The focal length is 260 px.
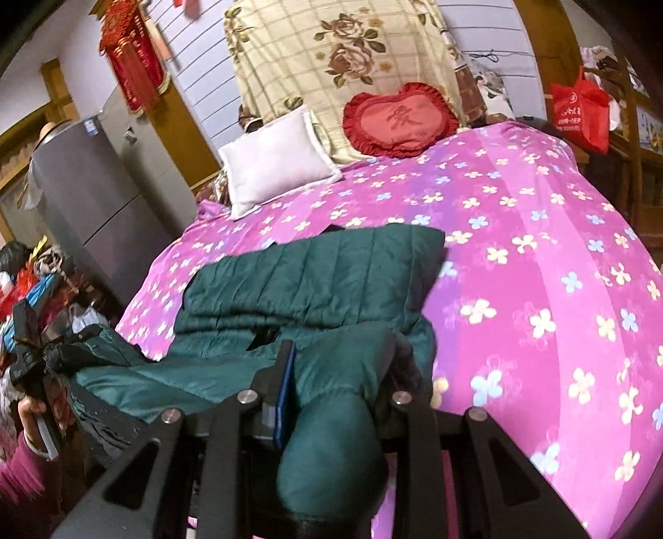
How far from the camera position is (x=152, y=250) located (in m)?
1.350

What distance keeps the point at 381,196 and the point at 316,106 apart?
60.4cm

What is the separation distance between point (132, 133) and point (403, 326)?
6.661 ft

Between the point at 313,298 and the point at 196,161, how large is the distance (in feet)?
4.715

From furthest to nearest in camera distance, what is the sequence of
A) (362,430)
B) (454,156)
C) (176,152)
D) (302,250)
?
1. (176,152)
2. (454,156)
3. (302,250)
4. (362,430)

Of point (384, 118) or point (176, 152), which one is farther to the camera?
point (176, 152)

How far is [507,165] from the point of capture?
454mm

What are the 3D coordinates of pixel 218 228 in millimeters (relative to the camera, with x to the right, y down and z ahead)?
(-383, -206, 886)

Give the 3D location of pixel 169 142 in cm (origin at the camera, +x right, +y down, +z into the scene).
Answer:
(-94.2, -87.8, 120.0)

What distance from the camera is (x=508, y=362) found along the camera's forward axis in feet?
0.665

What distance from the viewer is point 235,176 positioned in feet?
2.895

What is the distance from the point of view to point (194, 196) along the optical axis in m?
1.501

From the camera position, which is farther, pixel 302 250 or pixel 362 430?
pixel 302 250

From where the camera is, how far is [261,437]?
66 mm

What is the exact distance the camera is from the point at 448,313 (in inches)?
11.07

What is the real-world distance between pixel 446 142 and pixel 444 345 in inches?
29.82

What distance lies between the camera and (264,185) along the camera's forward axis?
82.9 cm
